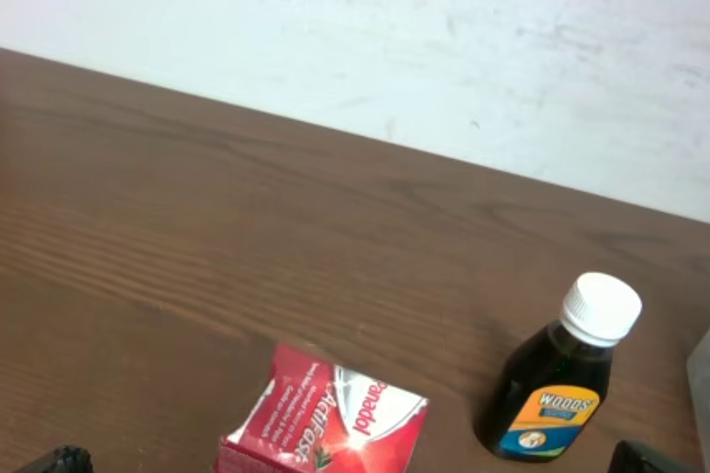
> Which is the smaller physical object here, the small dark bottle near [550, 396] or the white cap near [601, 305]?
the white cap
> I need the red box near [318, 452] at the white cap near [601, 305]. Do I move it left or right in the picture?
right
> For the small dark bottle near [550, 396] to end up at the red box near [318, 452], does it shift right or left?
left
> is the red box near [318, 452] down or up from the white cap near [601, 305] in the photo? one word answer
down
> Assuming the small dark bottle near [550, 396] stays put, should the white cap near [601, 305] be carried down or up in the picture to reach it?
down
